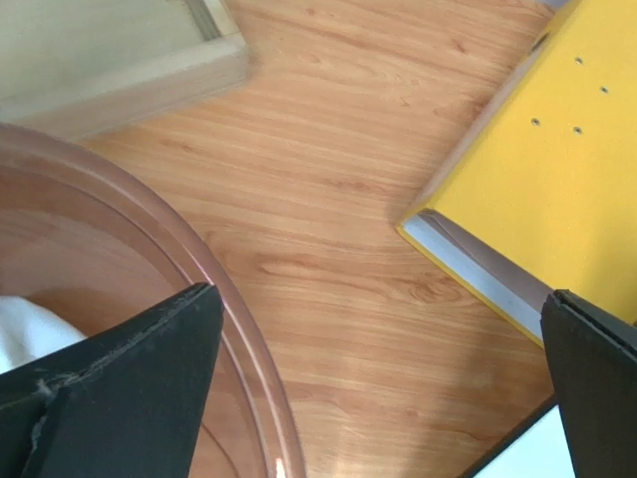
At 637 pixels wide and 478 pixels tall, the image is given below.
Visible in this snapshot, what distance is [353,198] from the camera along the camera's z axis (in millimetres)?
478

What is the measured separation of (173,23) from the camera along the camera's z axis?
1.609ft

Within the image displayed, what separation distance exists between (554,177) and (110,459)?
0.393 meters

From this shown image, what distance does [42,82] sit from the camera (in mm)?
456

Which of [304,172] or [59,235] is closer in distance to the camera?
[59,235]

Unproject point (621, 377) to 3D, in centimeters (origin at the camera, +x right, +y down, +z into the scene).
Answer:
(5.4, 2.5, 9.4)

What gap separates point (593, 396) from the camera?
0.108 m

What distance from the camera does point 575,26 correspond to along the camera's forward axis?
473 mm

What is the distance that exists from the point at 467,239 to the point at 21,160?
0.331m

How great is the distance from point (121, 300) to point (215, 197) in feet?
0.347

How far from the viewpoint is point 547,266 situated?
382mm

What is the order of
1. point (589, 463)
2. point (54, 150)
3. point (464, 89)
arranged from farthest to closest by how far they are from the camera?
point (464, 89)
point (54, 150)
point (589, 463)

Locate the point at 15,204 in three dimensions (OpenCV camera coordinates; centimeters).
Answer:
(-21.6, -2.5, 42.6)

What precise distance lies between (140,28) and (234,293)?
0.278 m

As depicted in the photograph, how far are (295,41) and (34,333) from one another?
0.325 metres

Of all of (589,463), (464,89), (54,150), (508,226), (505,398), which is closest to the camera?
(589,463)

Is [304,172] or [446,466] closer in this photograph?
[446,466]

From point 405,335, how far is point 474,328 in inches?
2.46

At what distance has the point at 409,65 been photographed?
1.731 ft

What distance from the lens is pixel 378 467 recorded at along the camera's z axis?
420 millimetres

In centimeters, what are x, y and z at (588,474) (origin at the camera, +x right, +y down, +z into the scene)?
(5.7, 5.0, 11.1)

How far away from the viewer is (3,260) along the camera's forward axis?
41.9cm

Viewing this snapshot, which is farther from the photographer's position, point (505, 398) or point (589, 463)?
point (505, 398)
